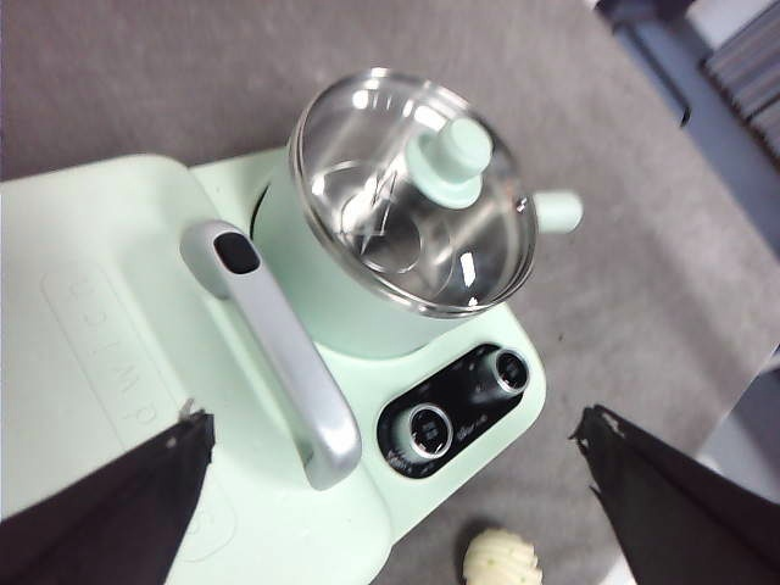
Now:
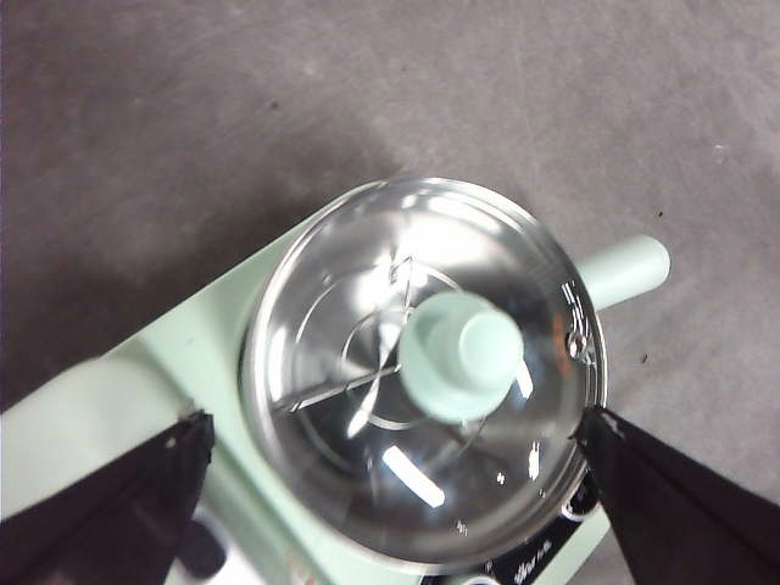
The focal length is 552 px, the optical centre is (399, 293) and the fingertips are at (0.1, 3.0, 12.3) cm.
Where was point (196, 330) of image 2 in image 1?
[224, 186]
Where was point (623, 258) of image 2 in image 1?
[549, 202]
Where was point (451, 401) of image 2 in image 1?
[442, 188]
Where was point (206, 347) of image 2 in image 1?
[231, 199]
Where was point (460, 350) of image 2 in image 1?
[449, 142]
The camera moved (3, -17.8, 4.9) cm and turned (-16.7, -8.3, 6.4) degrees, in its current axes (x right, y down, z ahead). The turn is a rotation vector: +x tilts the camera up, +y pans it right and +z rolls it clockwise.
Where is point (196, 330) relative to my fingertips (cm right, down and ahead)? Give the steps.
In image 1: (224, 186)
Lens distortion: small
Without the rotation = (224, 186) rotated by (16.7, 8.3, -6.4) degrees = (276, 30)
Parallax in y = 30 - 330 = -300 px
Pixels from centre = 30 - 293 = -263 px
Depth = (focal length * move down - pixels from centre * move ahead) / parallax = (552 * (-17.8) - (-263) * 4.9) / (-300) = (-9825.6 - (-1288.7)) / (-300) = -8536.9 / (-300) = 28.5 cm
Right of the camera = (x - centre x) * depth / focal length = (196 - 399) * 28.5 / 552 = -10.5 cm
Down from the camera = (y - centre y) * depth / focal length = (330 - 293) * 28.5 / 552 = 1.9 cm
Offset = (right, down, depth) - fingertips = (-10.5, 1.9, 28.5) - (0.1, 3.0, 12.3) = (-10.6, -1.1, 16.2) cm
Would closing now pinch that exact spot? no
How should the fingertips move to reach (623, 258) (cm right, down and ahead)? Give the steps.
In image 1: (549, 202)
Lens distortion: small
Without the rotation = (549, 202) rotated by (16.7, 8.3, -6.4) degrees = (638, -12)
Parallax in y = -12 - 258 = -270 px
Pixels from centre = -12 - 293 = -305 px
Depth = (focal length * move down - pixels from centre * move ahead) / parallax = (552 * (-17.8) - (-305) * 4.9) / (-270) = (-9825.6 - (-1494.5)) / (-270) = -8331.1 / (-270) = 30.9 cm
Right of the camera = (x - centre x) * depth / focal length = (623 - 399) * 30.9 / 552 = 12.5 cm
Down from the camera = (y - centre y) * depth / focal length = (258 - 293) * 30.9 / 552 = -2.0 cm
Offset = (right, down, depth) - fingertips = (12.5, -2.0, 30.9) - (0.1, 3.0, 12.3) = (12.4, -5.0, 18.6) cm
Would closing now pinch that exact spot? no
